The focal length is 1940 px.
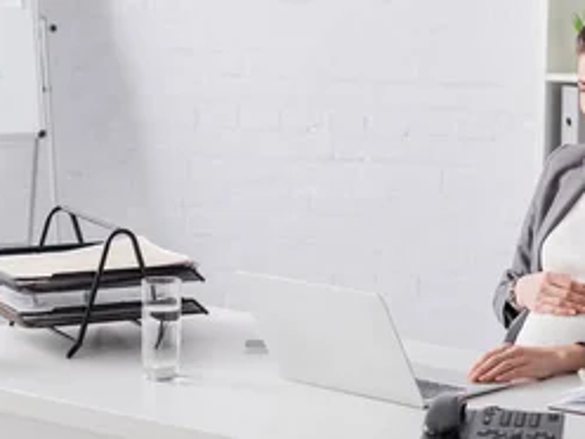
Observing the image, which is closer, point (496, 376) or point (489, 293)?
point (496, 376)

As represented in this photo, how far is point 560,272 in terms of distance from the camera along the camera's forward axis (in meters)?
3.12

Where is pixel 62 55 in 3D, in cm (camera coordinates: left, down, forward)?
(64, -46, 548)

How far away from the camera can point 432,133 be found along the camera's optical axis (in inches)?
193

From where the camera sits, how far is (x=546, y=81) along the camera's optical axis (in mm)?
4416

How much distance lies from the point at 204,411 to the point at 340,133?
247 centimetres

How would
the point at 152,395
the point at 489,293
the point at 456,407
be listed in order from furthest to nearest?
the point at 489,293 → the point at 152,395 → the point at 456,407

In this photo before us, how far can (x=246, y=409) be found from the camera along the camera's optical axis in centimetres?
266

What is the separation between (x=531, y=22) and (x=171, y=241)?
130 centimetres

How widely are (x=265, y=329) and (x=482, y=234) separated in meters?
2.11

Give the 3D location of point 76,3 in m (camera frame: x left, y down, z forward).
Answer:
(0.60, -0.60, 5.45)

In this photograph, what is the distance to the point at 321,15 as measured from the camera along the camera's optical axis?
5.05m

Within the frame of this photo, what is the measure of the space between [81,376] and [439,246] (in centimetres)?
216

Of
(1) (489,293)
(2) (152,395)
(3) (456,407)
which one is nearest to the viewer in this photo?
(3) (456,407)

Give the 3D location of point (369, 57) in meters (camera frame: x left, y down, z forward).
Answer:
(-0.20, -0.41, 4.98)

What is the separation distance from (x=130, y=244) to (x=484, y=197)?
1737 mm

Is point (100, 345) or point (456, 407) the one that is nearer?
point (456, 407)

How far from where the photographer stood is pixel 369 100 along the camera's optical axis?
5.00m

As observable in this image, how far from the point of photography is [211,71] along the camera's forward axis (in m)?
5.25

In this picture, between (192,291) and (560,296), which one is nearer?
(560,296)

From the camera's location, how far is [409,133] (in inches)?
195

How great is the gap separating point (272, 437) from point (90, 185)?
309 cm

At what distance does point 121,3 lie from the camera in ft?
17.6
